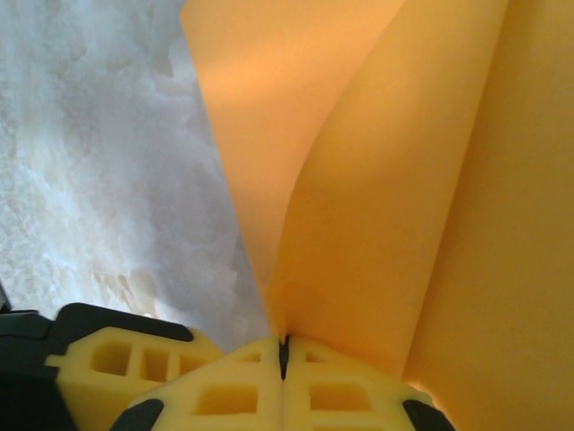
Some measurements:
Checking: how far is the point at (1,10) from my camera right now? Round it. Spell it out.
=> twenty-three centimetres
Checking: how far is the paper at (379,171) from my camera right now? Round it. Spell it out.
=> eight centimetres
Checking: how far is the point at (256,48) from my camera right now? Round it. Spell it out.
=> ten centimetres
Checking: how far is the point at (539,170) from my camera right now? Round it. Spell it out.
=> seven centimetres
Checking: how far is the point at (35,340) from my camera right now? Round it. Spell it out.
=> ten centimetres
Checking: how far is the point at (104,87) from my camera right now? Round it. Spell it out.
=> seventeen centimetres
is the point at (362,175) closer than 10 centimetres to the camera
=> yes
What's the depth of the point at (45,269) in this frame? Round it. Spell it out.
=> thirty centimetres
